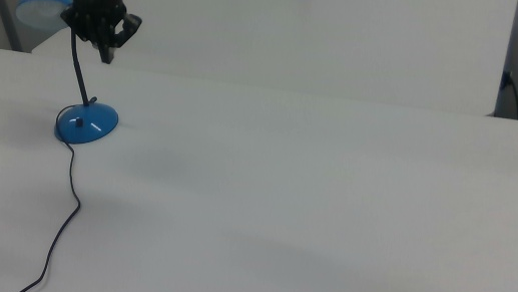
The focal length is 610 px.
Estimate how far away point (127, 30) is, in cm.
93.8
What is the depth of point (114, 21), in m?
0.934
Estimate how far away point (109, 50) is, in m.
0.988
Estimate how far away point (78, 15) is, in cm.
95.9
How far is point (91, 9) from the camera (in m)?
0.894
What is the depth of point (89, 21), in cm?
93.7
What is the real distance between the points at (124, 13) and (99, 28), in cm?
5.3
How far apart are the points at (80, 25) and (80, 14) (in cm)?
2.7
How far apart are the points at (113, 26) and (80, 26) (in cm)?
6.0
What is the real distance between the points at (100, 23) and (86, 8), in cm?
4.5
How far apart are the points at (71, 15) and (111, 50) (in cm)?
8.3
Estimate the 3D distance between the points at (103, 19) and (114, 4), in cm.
3.5
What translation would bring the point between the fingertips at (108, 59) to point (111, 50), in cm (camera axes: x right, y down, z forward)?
1.0, -1.2, -2.8
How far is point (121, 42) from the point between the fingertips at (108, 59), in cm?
6.6
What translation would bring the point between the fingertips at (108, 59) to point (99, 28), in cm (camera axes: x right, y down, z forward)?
-0.4, -4.4, -5.9
